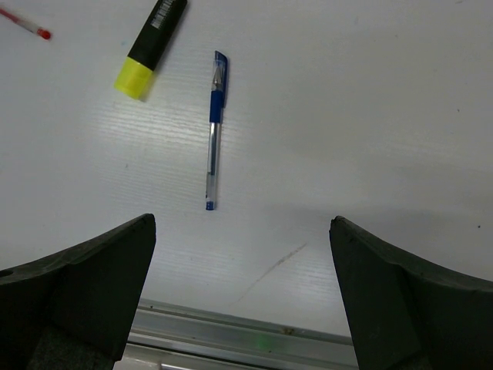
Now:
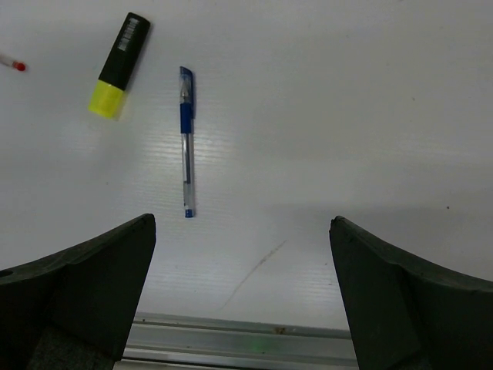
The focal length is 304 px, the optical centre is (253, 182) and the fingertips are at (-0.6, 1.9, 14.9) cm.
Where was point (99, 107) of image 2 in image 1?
[126, 86]
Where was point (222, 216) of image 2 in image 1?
[243, 212]
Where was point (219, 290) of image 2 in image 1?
[233, 285]
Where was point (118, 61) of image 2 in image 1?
[150, 39]
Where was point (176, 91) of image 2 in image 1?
[207, 77]
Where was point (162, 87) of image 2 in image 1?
[193, 71]
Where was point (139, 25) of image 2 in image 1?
[176, 2]
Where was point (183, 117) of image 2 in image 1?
[213, 105]
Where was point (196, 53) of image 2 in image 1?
[232, 39]
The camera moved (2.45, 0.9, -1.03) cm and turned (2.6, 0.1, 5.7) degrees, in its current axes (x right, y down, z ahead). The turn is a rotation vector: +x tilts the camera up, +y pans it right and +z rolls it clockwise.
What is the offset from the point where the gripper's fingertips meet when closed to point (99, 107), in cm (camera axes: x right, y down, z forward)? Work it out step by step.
Match in image 1: (126, 86)
Lens distortion: small
Corrected for the turn = (126, 86) rotated by (-2.6, -0.1, -5.7) degrees = (119, 114)
Disparity in x = 119 − 99 = 20 px
Pixels from centre = 119 − 253 = -134 px
Depth = (focal length × move right − pixels from centre × move ahead) ÷ disparity = (304 × 2.45 − (-134) × (-1.03)) ÷ 20 = (744.8 − 138.02) ÷ 20 = 606.78 ÷ 20 = 30.3 cm
Right of the camera ≈ -15.5 cm
Down from the camera ≈ -7.6 cm
From the fingertips = (right, down, depth) − fingertips = (-15.5, -7.6, 30.3) − (-0.6, 1.9, 14.9) = (-14.9, -9.5, 15.4) cm
Between the fingers? no
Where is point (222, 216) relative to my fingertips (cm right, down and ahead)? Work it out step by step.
Match in image 1: (243, 212)
Lens distortion: small
Corrected for the turn = (243, 212) rotated by (-2.6, -0.1, -5.7) degrees = (246, 227)
Disparity in x = 246 − 222 = 24 px
Pixels from centre = 246 − 253 = -7 px
Depth = (focal length × move right − pixels from centre × move ahead) ÷ disparity = (304 × 2.45 − (-7) × (-1.03)) ÷ 24 = (744.8 − 7.21) ÷ 24 = 737.59 ÷ 24 = 30.7 cm
Right of the camera = (x − centre x) × depth ÷ focal length = (222 − 253) × 30.7 ÷ 304 = -3.1 cm
Down from the camera = (y − centre y) × depth ÷ focal length = (216 − 182) × 30.7 ÷ 304 = 3.4 cm
From the fingertips = (right, down, depth) − fingertips = (-3.1, 3.4, 30.7) − (-0.6, 1.9, 14.9) = (-2.5, 1.5, 15.8) cm
Between the fingers? no
